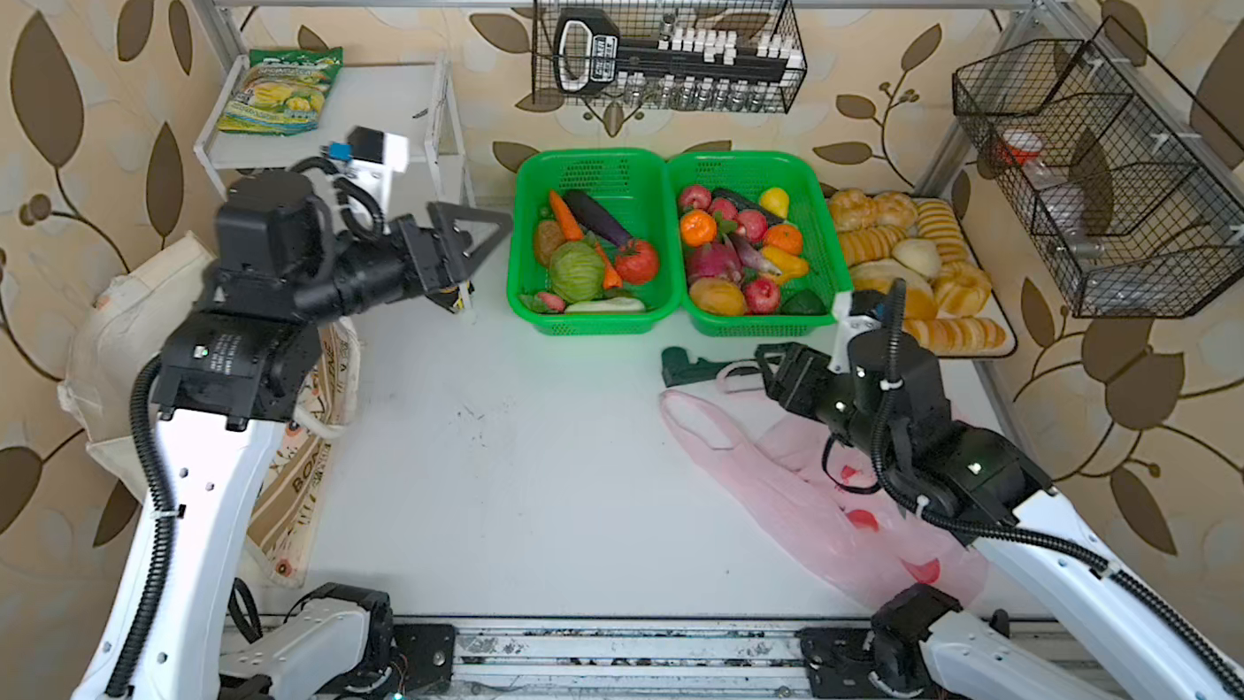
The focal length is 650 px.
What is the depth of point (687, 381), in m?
0.985
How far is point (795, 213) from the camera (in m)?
1.158
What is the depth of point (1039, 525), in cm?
48.0
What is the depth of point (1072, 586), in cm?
45.3
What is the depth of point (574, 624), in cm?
78.0
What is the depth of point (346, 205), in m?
0.525
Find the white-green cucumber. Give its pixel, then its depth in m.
(616, 305), 1.037 m
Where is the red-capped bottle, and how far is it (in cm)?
(1017, 148), 82.3 cm
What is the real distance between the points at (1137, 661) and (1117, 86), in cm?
65.5
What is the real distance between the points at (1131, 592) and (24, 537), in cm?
93.7
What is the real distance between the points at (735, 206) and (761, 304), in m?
0.220
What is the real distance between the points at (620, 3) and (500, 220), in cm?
52.6
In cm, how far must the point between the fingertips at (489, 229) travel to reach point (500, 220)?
4.5
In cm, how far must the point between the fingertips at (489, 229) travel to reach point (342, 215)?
13.1
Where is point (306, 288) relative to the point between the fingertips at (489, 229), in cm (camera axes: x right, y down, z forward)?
-12.0, 5.1, -11.7
